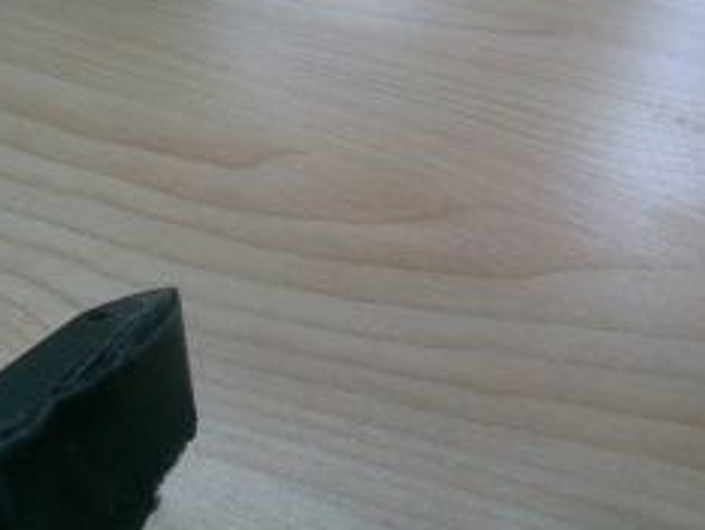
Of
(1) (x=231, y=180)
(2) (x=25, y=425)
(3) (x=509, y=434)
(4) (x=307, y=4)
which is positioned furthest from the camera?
(4) (x=307, y=4)

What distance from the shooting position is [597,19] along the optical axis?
23.4 centimetres

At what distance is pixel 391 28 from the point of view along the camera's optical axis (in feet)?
0.756

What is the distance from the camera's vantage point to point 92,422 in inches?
2.77

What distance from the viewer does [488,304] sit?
0.148 metres

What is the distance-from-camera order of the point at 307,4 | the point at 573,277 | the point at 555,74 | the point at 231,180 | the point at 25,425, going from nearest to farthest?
the point at 25,425 → the point at 573,277 → the point at 231,180 → the point at 555,74 → the point at 307,4

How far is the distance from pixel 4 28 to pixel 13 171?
0.246 ft

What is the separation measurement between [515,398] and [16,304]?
10.9cm

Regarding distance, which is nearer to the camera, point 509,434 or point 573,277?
point 509,434

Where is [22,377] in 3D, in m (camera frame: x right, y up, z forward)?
(-0.032, -0.011, 0.071)

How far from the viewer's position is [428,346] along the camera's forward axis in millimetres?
142

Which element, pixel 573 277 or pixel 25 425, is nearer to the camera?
pixel 25 425

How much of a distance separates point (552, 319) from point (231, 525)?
7.8 cm

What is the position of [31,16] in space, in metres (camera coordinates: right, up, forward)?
(-0.105, 0.082, 0.238)

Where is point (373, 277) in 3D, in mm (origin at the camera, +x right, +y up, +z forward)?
(5, -3, 156)

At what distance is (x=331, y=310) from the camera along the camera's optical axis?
150mm

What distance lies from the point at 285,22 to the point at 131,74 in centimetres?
5.4

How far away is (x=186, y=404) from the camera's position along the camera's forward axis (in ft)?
0.298

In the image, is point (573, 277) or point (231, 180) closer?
point (573, 277)

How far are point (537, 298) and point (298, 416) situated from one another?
6.0cm

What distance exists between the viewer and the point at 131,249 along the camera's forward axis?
0.165 metres

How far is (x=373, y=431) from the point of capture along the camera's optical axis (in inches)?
5.09

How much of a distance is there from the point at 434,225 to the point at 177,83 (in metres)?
0.097
